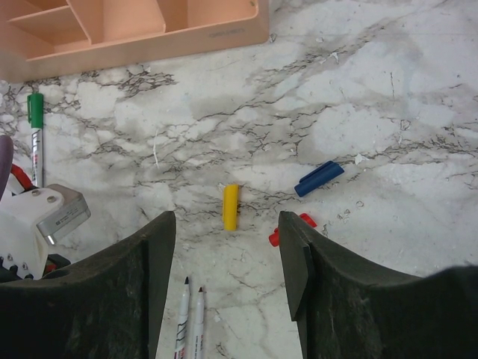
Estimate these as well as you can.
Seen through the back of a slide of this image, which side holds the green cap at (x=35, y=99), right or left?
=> right
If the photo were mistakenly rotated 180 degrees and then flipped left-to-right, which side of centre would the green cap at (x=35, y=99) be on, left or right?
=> left
